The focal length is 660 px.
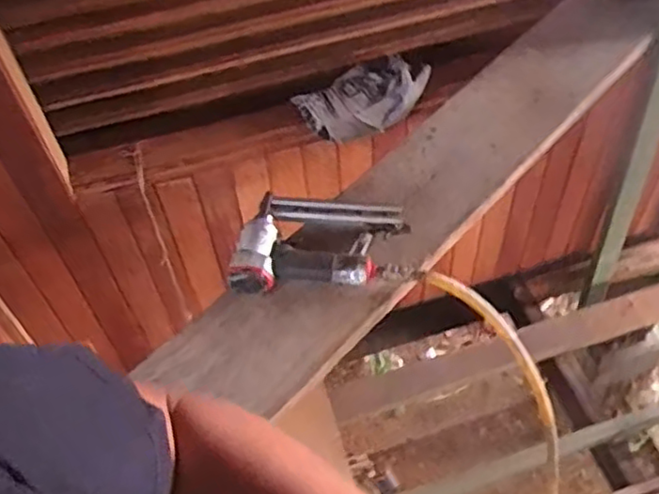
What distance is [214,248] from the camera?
4.122 feet

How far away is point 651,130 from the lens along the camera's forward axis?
1.455 meters

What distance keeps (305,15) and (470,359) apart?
2.849ft

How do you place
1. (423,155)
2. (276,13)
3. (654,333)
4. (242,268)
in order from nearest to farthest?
1. (242,268)
2. (423,155)
3. (276,13)
4. (654,333)

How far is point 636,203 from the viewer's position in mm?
1621

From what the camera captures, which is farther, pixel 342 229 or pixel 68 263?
pixel 68 263

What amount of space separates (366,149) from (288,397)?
544 mm

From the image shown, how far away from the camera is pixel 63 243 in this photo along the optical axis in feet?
3.730

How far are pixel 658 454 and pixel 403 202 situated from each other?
169.2 centimetres

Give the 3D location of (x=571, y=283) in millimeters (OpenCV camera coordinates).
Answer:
(666, 100, 1827)

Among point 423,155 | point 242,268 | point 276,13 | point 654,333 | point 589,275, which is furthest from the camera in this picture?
point 654,333

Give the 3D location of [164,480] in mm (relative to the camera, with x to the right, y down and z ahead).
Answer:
(-89, 126, 357)

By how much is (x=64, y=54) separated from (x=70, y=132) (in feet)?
0.479

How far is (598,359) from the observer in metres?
2.253

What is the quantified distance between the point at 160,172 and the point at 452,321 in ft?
2.954

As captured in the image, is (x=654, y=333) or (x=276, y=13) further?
(x=654, y=333)

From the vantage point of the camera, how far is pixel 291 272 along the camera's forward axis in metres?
0.896

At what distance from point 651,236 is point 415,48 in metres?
0.895

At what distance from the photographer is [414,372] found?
155.8 centimetres

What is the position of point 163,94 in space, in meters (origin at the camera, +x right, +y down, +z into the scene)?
(-0.300, -0.275, 1.189)

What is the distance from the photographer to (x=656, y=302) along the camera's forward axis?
5.407ft

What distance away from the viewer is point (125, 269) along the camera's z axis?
1.242 metres
